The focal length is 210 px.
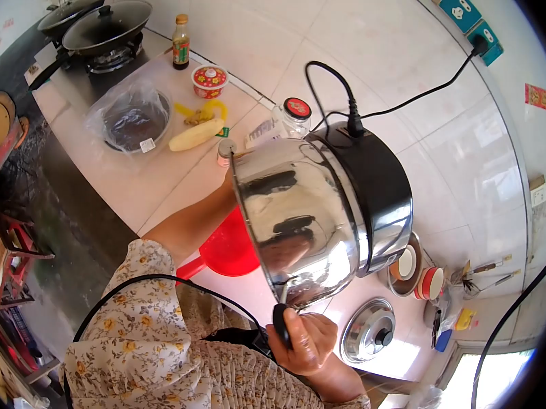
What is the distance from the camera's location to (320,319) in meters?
0.225

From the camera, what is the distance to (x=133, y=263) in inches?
8.68

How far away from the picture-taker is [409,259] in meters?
0.695

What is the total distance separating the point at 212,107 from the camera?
61.8cm

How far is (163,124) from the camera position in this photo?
0.462 metres

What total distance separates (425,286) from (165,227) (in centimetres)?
91.6

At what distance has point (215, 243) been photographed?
505 millimetres

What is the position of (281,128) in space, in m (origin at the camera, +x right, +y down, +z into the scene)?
(0.026, -0.209, 0.554)

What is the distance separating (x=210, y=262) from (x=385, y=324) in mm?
683

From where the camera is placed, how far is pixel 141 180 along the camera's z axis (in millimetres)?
488

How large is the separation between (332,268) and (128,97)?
56.1 cm

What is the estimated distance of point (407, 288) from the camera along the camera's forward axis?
684 mm

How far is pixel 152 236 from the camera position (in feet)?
0.892

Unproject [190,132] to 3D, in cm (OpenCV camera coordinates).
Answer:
(-22.6, -19.9, 53.2)

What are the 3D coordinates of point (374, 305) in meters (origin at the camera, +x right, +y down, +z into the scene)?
(0.392, 0.385, 0.674)
